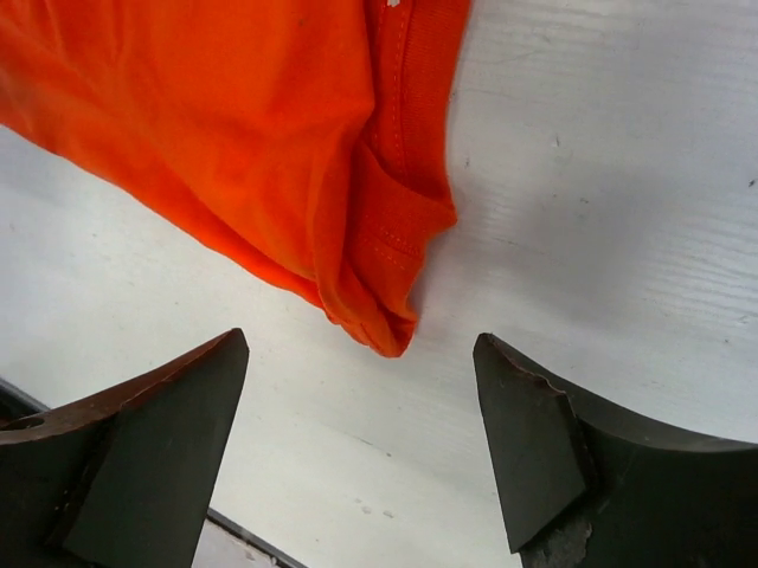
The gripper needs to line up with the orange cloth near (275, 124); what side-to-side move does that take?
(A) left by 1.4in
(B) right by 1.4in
A
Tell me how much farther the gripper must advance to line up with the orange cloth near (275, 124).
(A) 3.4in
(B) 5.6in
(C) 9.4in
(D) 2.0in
A
